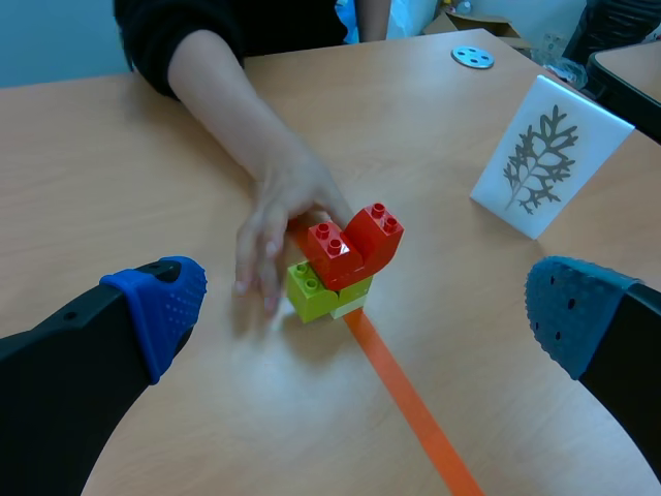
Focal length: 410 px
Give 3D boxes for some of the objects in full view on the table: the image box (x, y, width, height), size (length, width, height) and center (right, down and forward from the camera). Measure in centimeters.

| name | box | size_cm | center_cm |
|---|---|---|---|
| green toy block | [286, 261, 53, 62] | [3.3, 3.3, 5.8] | [-1.6, 4.2, 33.3] |

